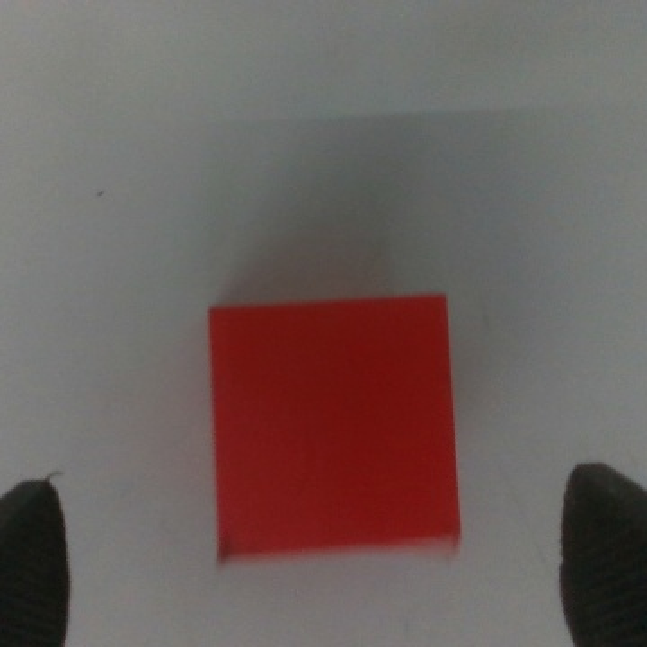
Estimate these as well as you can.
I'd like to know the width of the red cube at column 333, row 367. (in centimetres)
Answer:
approximately 5.0 centimetres
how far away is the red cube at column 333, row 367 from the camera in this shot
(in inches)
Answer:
approximately 6.4 inches
